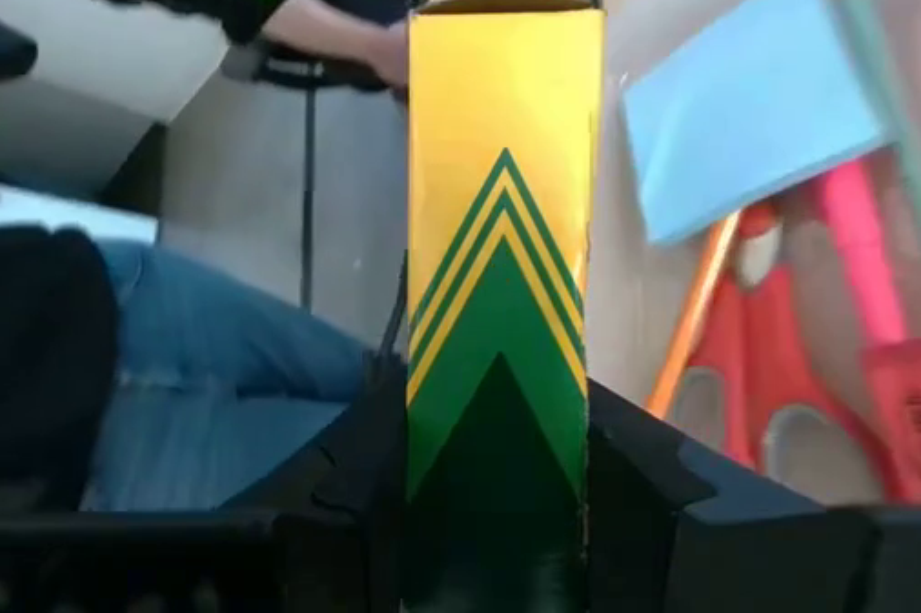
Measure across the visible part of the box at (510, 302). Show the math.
True span ≈ 2.2 cm
Edge pixels: (410, 301), (583, 303)
Apparent span = sqrt((583 - 410)^2 + (303 - 301)^2) = 173 px
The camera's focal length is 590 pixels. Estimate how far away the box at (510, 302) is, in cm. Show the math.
Depth = focal length * true span / apparent span = 590 * 2.2 / 173 = 7.5 cm
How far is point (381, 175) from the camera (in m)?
1.850
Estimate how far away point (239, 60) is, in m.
1.165
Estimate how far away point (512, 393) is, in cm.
7.6
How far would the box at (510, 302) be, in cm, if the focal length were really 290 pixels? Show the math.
Depth = focal length * true span / apparent span = 290 * 2.2 / 173 = 3.7 cm
